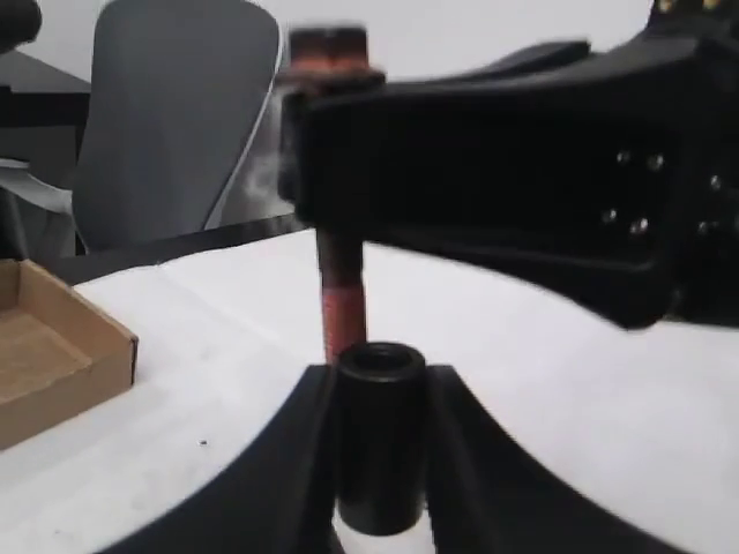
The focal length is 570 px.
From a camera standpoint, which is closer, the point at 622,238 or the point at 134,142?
the point at 622,238

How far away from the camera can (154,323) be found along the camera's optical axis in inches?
19.52

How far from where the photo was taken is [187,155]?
94.7cm

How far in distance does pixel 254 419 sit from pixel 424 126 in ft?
1.178

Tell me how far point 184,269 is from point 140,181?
499 mm

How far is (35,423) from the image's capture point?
36.1 cm

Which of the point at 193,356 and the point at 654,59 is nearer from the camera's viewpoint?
the point at 654,59

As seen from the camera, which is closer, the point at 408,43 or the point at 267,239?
the point at 267,239

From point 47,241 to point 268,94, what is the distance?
3.630 ft

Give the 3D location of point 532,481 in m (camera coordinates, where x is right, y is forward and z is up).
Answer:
(0.021, 0.074, -0.030)

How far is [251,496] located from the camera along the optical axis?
0.231 feet

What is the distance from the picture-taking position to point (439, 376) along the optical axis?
4.21 inches

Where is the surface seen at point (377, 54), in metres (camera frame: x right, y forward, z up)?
(0.009, 0.823, 0.285)

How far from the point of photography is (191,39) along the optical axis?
0.964 metres

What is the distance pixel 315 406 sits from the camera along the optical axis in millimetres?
95

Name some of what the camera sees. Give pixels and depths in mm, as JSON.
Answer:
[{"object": "coppery bolt", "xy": [344, 299], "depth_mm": 108}, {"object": "short black sleeve", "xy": [381, 438], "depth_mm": 104}, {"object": "grey office chair", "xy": [174, 114], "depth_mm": 970}]

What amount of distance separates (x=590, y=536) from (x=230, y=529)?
0.039 meters

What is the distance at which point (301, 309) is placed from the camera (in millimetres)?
559
